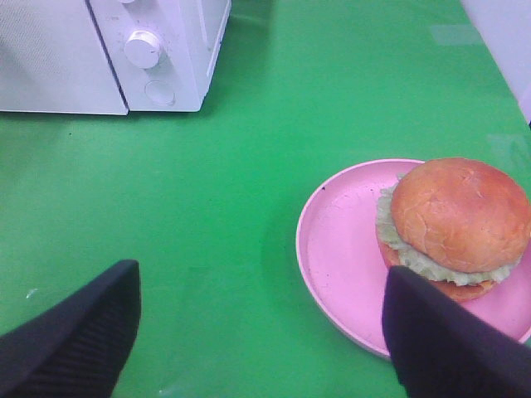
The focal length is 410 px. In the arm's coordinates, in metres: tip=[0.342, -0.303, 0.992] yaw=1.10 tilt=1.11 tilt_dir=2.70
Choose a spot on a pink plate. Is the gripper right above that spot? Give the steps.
Pink plate: pixel (341, 248)
Where the gripper would land: below the picture
Gap right in the picture ≈ 0.067 m
Gap up in the picture ≈ 0.164 m
Picture right, in the arm's axes = (cos(yaw), sin(yaw)) = (cos(1.10), sin(1.10)) = (0.454, 0.891)
Picture up, in the arm's axes = (-sin(yaw), cos(yaw)) = (-0.891, 0.454)
Move = gap right × picture right + gap up × picture up = 0.067 × (0.454, 0.891) + 0.164 × (-0.891, 0.454) = (-0.116, 0.134) m
New position = tip + move = (0.342, -0.303) + (-0.116, 0.134) = (0.226, -0.169) m
Distance to move = √((-0.116)² + 0.134²) = 0.177 m
Lined up (within 0.02 m)? 0.177 ≥ 0.02, so no
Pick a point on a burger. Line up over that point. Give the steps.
Burger: pixel (455, 224)
Where the gripper would land: below the picture
Gap right in the picture ≈ 0.136 m
Gap up in the picture ≈ 0.125 m
Picture right, in the arm's axes = (cos(yaw), sin(yaw)) = (cos(1.10), sin(1.10)) = (0.454, 0.891)
Picture up, in the arm's axes = (-sin(yaw), cos(yaw)) = (-0.891, 0.454)
Move = gap right × picture right + gap up × picture up = 0.136 × (0.454, 0.891) + 0.125 × (-0.891, 0.454) = (-0.050, 0.178) m
New position = tip + move = (0.342, -0.303) + (-0.050, 0.178) = (0.292, -0.125) m
Distance to move = √((-0.050)² + 0.178²) = 0.185 m
Lined up before the move (within 0.02 m)? 0.185 ≥ 0.02, so no
